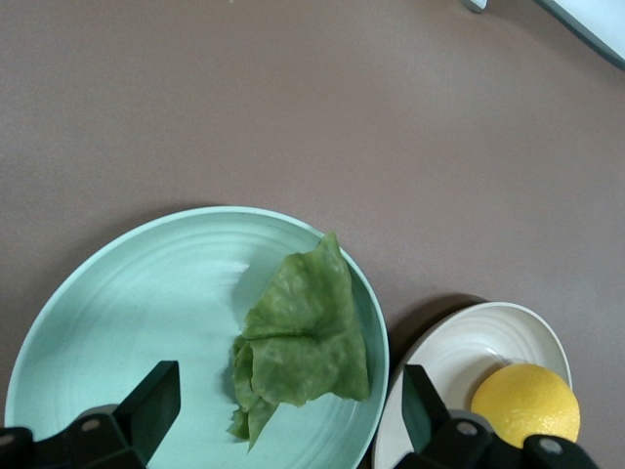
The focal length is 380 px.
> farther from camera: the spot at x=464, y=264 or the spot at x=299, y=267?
The spot at x=464, y=264.
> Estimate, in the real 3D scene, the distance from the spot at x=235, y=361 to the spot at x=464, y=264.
18.8cm.
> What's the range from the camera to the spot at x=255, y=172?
22.7cm.
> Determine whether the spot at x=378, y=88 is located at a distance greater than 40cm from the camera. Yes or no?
No.
